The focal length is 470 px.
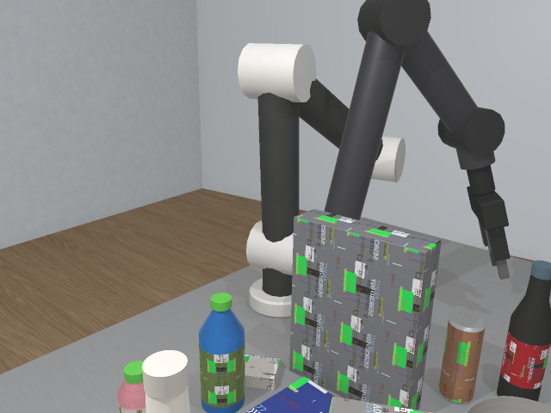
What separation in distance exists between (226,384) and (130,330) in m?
0.309

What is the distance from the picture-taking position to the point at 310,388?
28.18 inches

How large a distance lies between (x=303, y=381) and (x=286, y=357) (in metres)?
0.101

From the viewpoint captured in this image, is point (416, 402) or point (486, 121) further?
point (486, 121)

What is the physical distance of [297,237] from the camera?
71.5cm

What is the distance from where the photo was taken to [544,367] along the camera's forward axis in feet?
2.239

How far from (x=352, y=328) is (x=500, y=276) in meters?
0.394

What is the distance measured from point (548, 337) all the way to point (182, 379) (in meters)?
0.577

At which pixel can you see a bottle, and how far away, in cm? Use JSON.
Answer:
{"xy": [222, 358], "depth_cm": 66.5}

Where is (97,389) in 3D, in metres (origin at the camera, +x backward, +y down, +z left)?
(-0.753, 0.286, 0.277)

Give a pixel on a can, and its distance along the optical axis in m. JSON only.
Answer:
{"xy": [461, 357], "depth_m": 0.688}

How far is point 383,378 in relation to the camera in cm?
67.1

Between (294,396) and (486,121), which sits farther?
(486,121)

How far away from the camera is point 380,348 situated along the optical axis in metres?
0.663

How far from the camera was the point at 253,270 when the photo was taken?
116.5 cm

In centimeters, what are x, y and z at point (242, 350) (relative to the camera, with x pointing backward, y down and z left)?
(-68.4, 20.9, 4.7)

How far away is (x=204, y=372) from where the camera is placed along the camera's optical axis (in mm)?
683

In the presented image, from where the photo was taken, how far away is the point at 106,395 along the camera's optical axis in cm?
73.9

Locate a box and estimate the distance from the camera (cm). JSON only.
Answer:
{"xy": [362, 307], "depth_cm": 66.7}

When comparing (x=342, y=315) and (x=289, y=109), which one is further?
(x=289, y=109)
